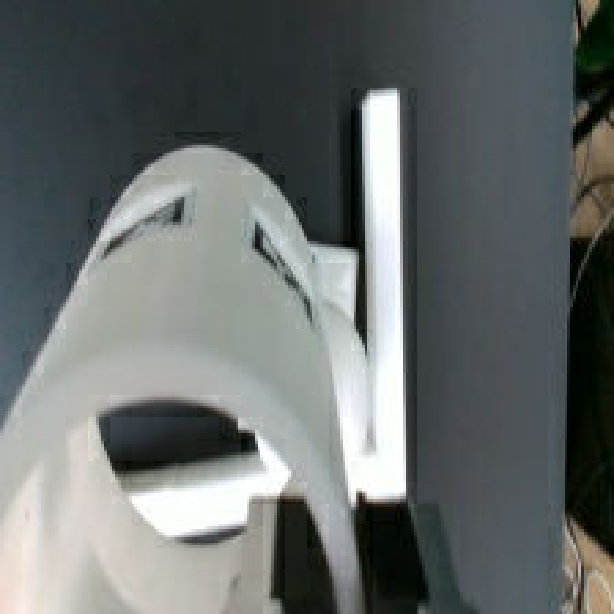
lens-to-spot at (302,113) distance (cm)	33
lens-to-spot at (511,390) distance (cm)	36
lens-to-spot at (535,420) distance (cm)	37
lens-to-spot at (174,34) distance (cm)	32
lens-to-spot at (576,209) distance (cm)	122
lens-to-spot at (17,113) distance (cm)	31
camera-to-spot at (248,467) distance (cm)	33
the spot at (174,34) to the spot at (511,390) dist (cm)	31
